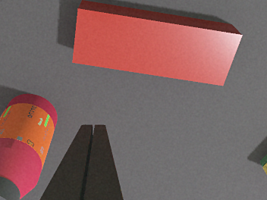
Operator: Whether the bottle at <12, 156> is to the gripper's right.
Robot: no
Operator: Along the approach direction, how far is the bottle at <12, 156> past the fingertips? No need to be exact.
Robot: Projected onto the approach axis, the distance from the fingertips to the bottle at <12, 156> comes to 5 centimeters.
